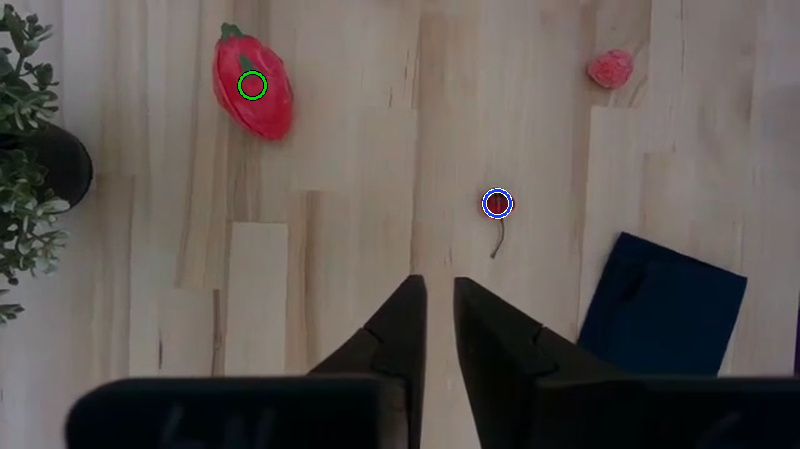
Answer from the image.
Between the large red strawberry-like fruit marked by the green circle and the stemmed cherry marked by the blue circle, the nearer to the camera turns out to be the large red strawberry-like fruit.
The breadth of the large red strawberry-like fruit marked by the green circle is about five centimetres.
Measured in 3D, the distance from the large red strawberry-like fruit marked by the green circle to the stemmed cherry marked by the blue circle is nineteen centimetres.
